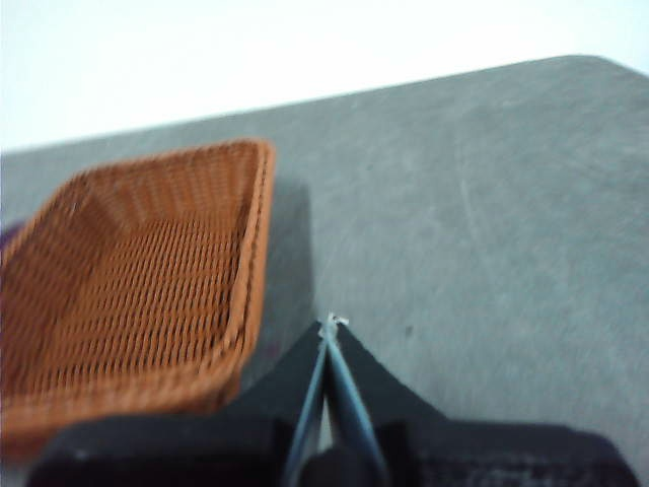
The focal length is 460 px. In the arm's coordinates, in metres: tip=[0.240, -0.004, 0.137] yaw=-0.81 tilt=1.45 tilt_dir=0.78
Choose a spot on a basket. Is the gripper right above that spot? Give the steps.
Basket: at (133, 294)
Spot straight below the gripper: below the image
Error right in the image ≈ -0.168 m
Error up in the image ≈ 0.196 m
Image right, in the arm's axes = (cos(yaw), sin(yaw)) = (cos(-0.81), sin(-0.81)) = (0.689, -0.724)
Image up, in the arm's axes = (-sin(yaw), cos(yaw)) = (0.724, 0.689)
Move = error right · image right + error up · image up = -0.168 · (0.689, -0.724) + 0.196 · (0.724, 0.689) = (0.026, 0.257) m
New position = tip + move = (0.240, -0.004) + (0.026, 0.257) = (0.266, 0.253) m
Length of the move = √(0.026² + 0.257²) = 0.258 m
Lined up (within 0.02 m)? 0.258 ≥ 0.02, so no
